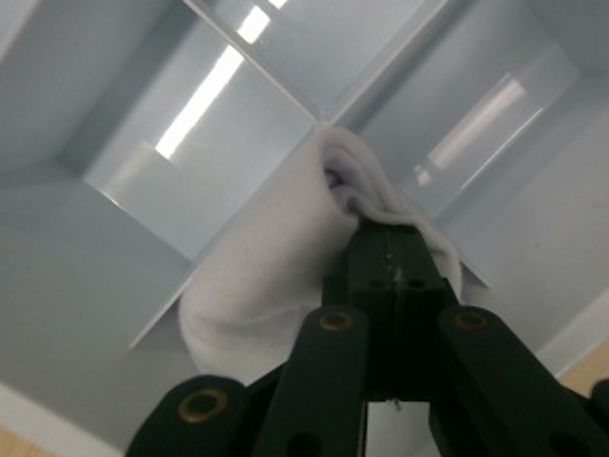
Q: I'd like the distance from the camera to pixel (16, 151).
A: ~123 mm.
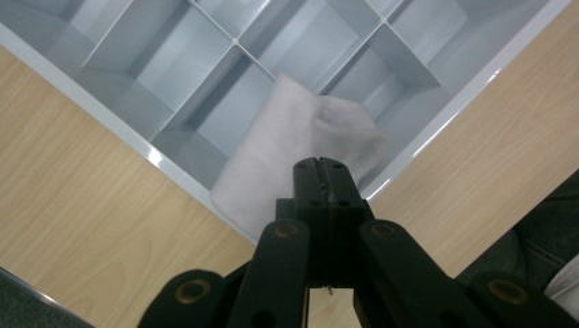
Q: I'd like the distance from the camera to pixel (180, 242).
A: ~271 mm.
